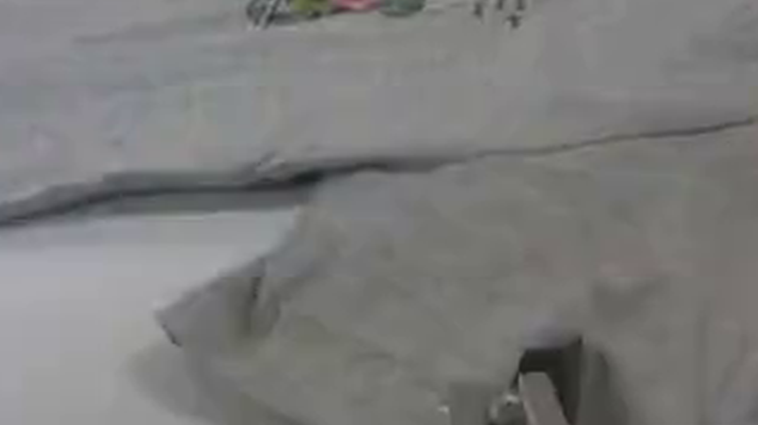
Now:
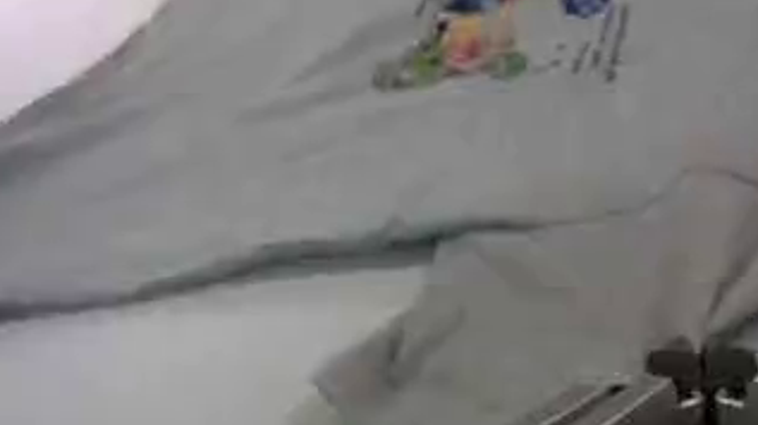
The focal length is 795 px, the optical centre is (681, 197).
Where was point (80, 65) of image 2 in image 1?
out of view
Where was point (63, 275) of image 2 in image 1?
out of view
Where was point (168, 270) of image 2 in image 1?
out of view
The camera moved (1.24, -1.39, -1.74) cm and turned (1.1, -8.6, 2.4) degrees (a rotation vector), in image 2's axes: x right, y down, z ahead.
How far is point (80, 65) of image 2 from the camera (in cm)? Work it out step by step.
In image 1: out of view, so can't triangulate
Estimated depth ≈ 57.4 cm
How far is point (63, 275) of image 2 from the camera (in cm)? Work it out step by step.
In image 1: out of view, so can't triangulate
Estimated depth ≈ 35.8 cm
